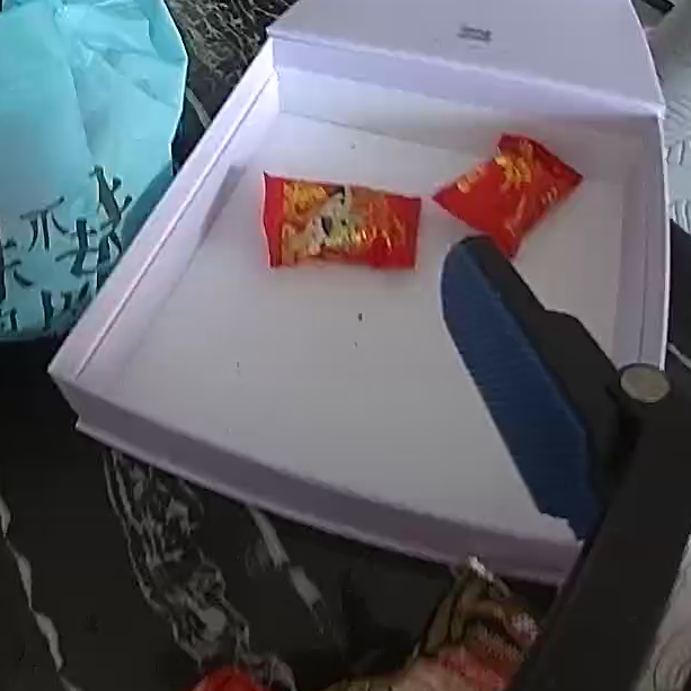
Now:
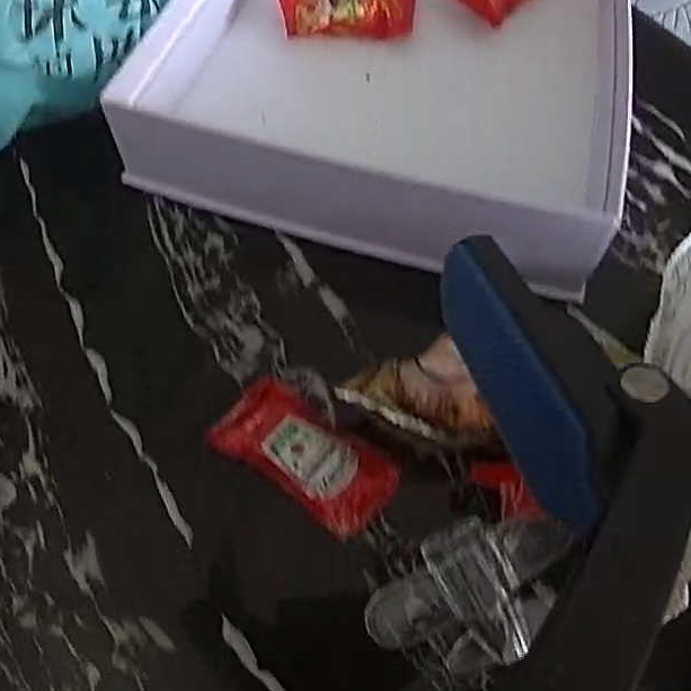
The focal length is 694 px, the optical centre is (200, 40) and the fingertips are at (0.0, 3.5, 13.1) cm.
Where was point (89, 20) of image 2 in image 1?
[36, 278]
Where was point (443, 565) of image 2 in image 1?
out of view
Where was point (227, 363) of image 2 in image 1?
[186, 643]
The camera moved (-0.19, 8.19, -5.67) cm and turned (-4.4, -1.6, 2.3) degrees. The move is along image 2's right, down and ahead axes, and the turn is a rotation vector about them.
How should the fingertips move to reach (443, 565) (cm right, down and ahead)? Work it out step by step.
Match in image 1: out of view, so can't triangulate
Estimated depth ≈ 16.9 cm
Right of the camera ≈ 8.0 cm
Down from the camera ≈ 17.3 cm
From the fingertips = (right, down, depth) - fingertips = (8.0, 17.3, 16.9) - (0.0, 3.5, 13.1) = (8.0, 13.8, 3.8) cm
Between the fingers? no
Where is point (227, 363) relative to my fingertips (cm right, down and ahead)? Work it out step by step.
Match in image 1: (186, 643)
Lens distortion: too large to triangulate
Estimated depth ≈ 26.3 cm
Right of the camera ≈ 1.1 cm
Down from the camera ≈ 13.3 cm
From the fingertips = (right, down, depth) - fingertips = (1.1, 13.3, 26.3) - (0.0, 3.5, 13.1) = (1.1, 9.8, 13.2) cm
Between the fingers? no
